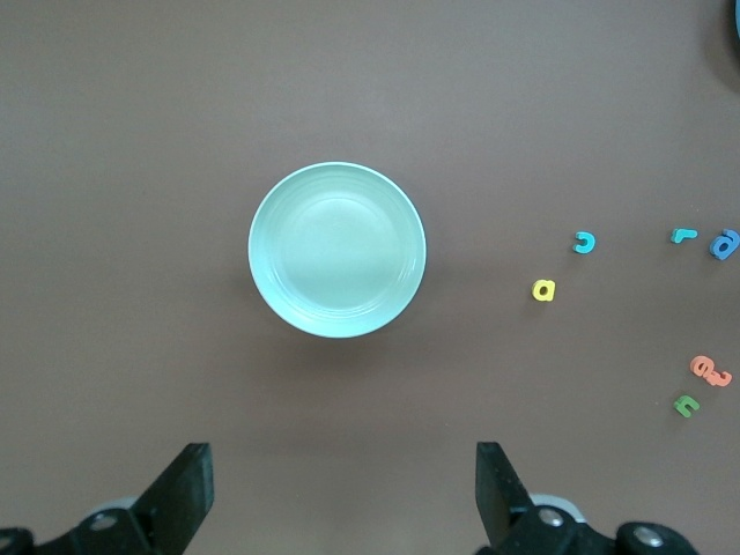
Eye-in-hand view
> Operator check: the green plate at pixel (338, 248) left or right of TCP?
left
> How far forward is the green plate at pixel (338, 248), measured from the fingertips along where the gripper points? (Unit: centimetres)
35.9 cm
